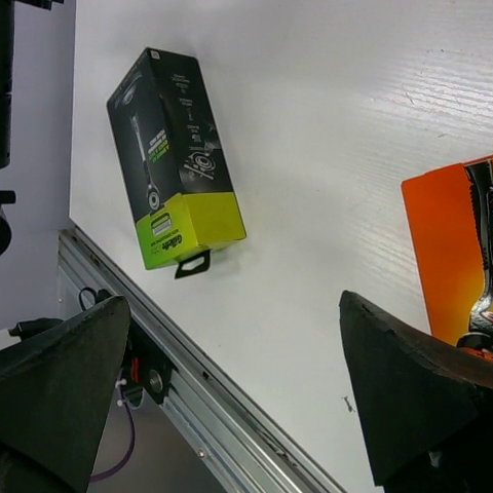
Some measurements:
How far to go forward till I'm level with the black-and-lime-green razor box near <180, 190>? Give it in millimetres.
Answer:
About 169 millimetres.
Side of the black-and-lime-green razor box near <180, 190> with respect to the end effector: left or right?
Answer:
Left.
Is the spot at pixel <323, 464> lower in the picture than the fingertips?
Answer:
Yes.
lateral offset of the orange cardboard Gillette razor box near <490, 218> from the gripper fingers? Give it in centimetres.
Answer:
12.3 centimetres to the right.
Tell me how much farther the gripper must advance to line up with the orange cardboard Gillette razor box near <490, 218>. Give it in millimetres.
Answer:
About 54 millimetres.
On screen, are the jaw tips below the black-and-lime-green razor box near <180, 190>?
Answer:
Yes.
